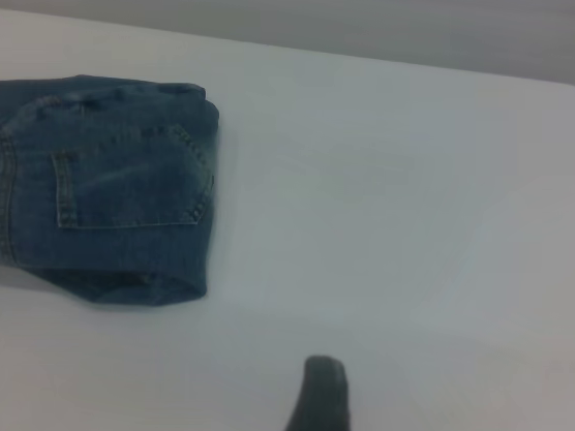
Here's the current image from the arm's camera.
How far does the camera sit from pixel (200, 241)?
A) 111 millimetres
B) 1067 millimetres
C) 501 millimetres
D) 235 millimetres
C

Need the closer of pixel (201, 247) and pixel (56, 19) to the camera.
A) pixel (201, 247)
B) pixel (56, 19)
A

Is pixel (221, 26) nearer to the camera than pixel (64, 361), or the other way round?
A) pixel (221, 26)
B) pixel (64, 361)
B

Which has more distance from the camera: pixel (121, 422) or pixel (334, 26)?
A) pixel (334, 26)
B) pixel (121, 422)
A

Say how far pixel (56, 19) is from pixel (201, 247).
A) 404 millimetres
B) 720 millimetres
A

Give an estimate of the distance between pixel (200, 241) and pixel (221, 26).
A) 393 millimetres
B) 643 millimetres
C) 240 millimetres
A

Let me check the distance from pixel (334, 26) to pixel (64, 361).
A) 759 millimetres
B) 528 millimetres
B

